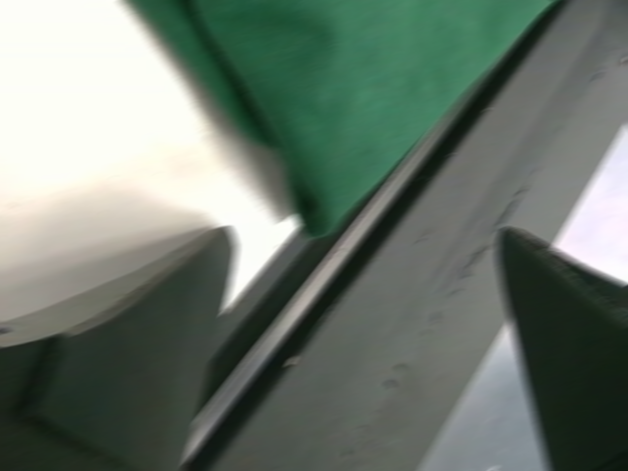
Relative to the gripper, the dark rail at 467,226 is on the right.
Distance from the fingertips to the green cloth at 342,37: 5.6 cm.
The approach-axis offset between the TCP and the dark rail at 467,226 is 5.4 cm.
